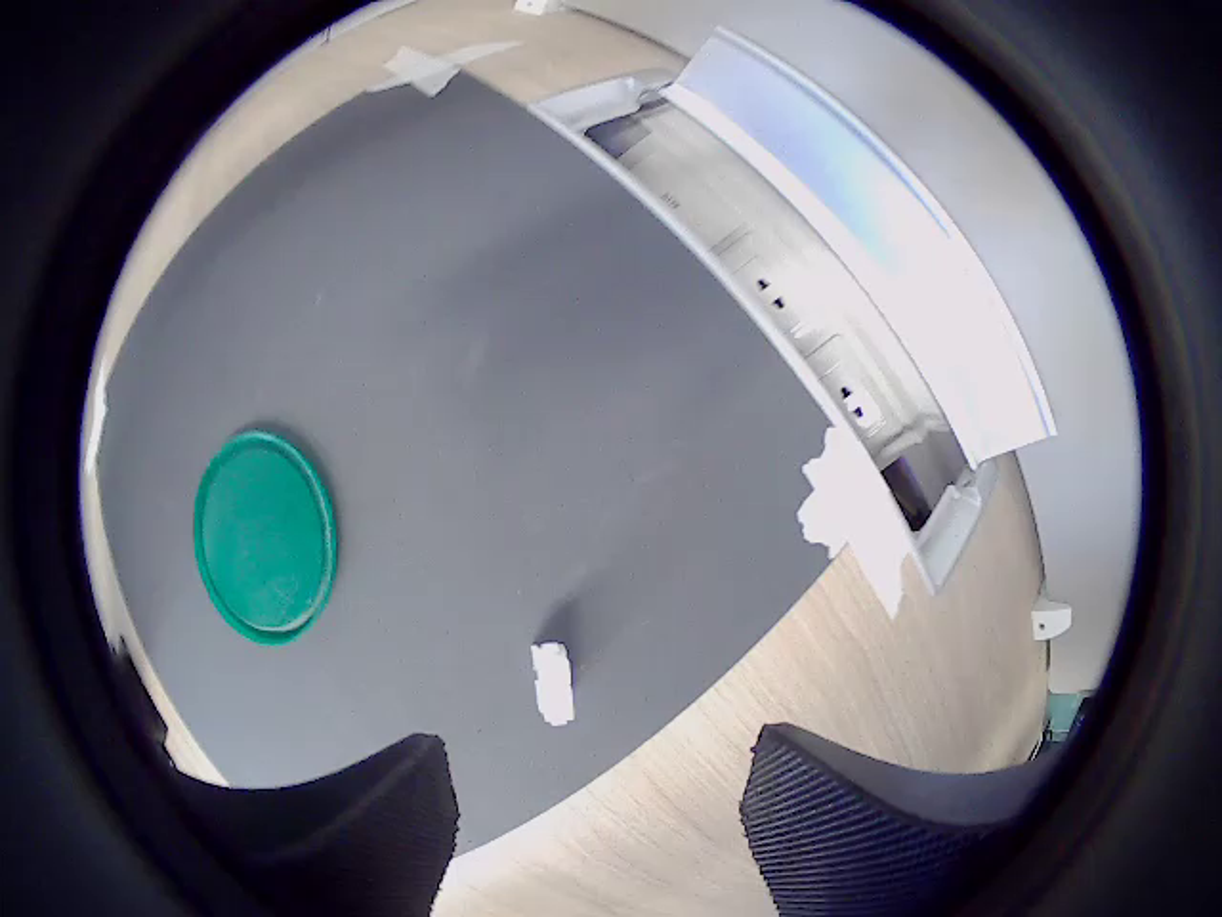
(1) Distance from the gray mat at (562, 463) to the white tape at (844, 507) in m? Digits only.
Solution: 0.126
